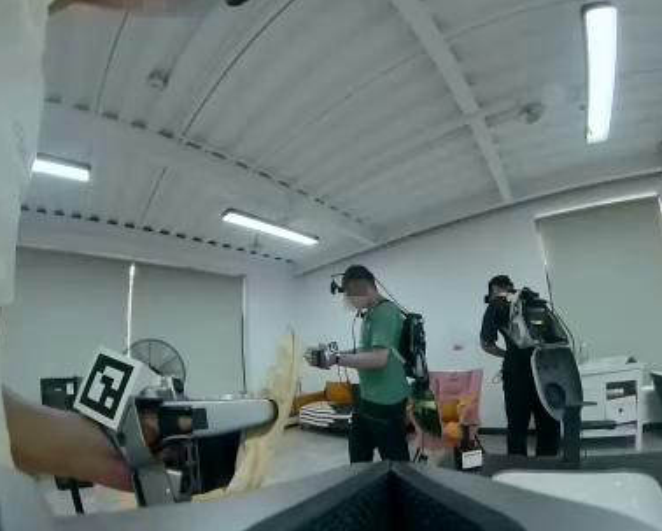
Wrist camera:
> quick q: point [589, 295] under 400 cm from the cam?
yes
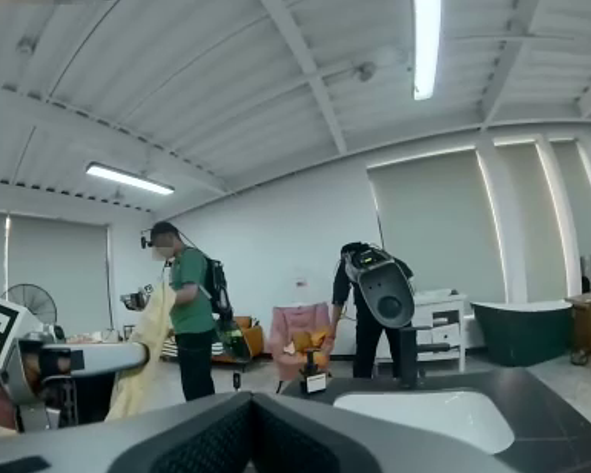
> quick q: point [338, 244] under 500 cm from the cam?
yes
